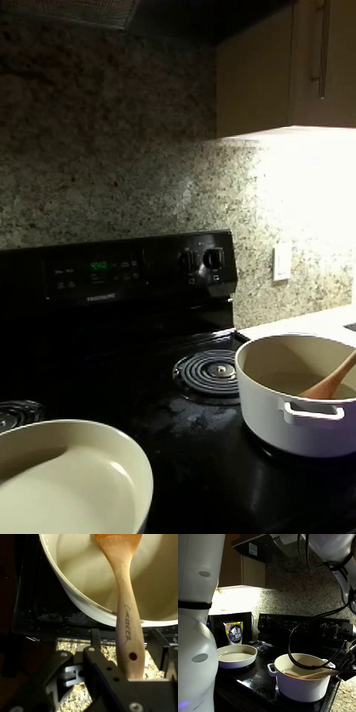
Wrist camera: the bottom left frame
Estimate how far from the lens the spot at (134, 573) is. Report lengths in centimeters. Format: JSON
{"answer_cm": 30.2}
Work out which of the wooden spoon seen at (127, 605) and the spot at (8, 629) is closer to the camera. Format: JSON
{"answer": "wooden spoon seen at (127, 605)"}
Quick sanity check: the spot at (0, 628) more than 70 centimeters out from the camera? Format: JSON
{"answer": true}
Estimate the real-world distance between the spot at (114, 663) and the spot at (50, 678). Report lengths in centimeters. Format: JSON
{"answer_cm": 3.5}
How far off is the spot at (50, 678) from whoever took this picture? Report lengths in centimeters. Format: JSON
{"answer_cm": 9.5}
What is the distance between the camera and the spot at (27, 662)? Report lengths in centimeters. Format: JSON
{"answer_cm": 108.3}
